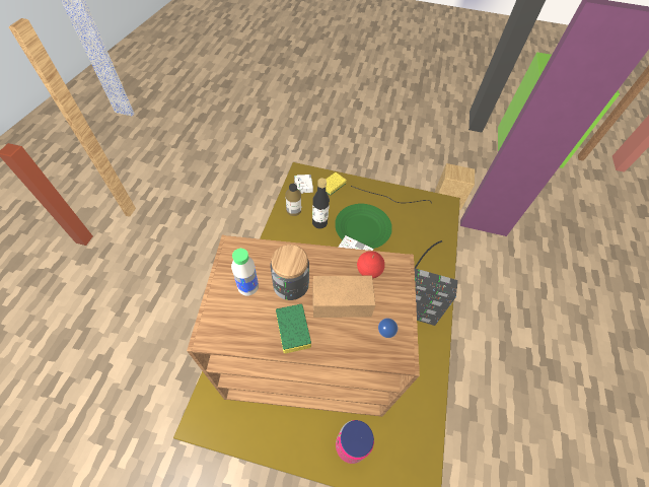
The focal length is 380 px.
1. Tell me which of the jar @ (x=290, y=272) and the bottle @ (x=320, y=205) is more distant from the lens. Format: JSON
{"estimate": "bottle"}
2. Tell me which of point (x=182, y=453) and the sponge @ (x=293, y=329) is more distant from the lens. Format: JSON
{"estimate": "point (x=182, y=453)"}
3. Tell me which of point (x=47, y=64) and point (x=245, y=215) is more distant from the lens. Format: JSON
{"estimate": "point (x=245, y=215)"}
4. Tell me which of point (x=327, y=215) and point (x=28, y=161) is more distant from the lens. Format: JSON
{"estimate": "point (x=28, y=161)"}
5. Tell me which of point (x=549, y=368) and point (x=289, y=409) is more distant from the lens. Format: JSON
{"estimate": "point (x=549, y=368)"}
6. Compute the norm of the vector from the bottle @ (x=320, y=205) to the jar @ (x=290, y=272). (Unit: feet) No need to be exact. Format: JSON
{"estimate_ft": 2}
